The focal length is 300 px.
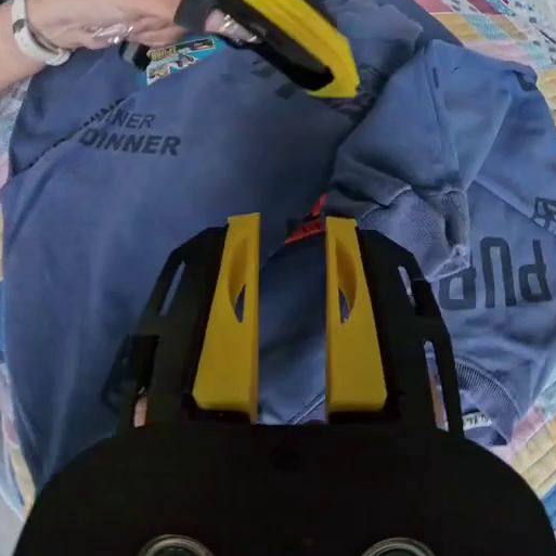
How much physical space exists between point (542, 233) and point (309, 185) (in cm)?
22.6

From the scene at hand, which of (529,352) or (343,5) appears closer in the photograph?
(529,352)

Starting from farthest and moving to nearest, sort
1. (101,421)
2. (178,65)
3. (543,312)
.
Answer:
1. (178,65)
2. (543,312)
3. (101,421)

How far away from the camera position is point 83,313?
0.178 m

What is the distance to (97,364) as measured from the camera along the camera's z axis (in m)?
0.172

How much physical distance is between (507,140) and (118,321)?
1.207ft

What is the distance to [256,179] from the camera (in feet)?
0.685

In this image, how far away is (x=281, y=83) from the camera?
0.756ft

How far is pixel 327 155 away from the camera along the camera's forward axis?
0.703 feet

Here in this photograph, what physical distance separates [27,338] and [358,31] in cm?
41.4

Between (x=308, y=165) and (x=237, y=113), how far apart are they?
7.6 cm

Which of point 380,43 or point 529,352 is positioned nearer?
point 529,352

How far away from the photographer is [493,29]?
0.946 feet

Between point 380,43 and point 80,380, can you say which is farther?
point 380,43

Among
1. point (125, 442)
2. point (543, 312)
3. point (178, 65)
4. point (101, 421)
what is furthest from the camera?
point (178, 65)

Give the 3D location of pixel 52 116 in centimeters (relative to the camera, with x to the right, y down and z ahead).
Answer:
(-22.4, -14.5, 22.0)

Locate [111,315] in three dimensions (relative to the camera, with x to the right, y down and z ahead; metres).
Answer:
(-0.106, 0.027, 0.180)

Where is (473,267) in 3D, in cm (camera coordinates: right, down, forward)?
(14.9, -0.3, 20.6)

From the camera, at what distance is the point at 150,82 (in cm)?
23.6

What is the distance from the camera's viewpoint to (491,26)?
290mm

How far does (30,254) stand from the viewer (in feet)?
0.596

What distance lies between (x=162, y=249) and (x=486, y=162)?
283mm

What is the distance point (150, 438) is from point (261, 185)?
0.183 m
